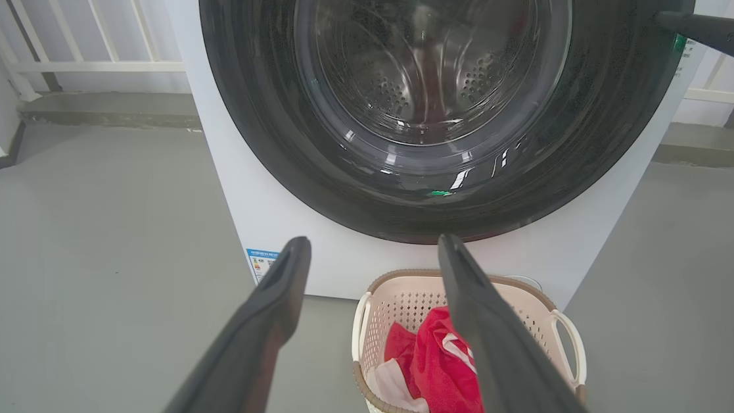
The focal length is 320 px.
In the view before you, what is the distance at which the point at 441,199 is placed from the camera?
1.441ft

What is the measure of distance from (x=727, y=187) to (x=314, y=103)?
1.442m

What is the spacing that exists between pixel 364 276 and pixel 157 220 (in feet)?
2.256

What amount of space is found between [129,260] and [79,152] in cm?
88.5

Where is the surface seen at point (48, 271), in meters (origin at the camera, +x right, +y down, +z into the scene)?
(-0.784, 0.159, 0.768)

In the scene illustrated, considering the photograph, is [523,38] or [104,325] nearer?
[523,38]

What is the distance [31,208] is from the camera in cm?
99.6

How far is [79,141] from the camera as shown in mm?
1424

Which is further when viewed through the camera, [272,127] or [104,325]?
[104,325]

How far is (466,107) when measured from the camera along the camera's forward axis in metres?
0.438

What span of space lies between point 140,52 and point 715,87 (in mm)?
2392

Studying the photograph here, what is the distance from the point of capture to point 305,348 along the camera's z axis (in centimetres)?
59.3

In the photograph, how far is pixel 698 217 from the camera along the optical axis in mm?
895

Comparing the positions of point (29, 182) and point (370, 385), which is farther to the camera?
point (29, 182)

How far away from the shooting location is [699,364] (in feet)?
1.762

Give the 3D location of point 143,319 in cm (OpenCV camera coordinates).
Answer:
(-46.1, 23.5, 65.1)

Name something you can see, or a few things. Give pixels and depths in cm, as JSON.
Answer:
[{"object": "white cloth", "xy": [390, 387], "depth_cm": 48.3}, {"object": "washing machine", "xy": [282, 226], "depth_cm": 55.7}, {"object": "cream basket", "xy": [413, 275], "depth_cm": 54.9}, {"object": "white railing", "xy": [85, 66], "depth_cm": 152.0}]

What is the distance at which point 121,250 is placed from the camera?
2.697 ft
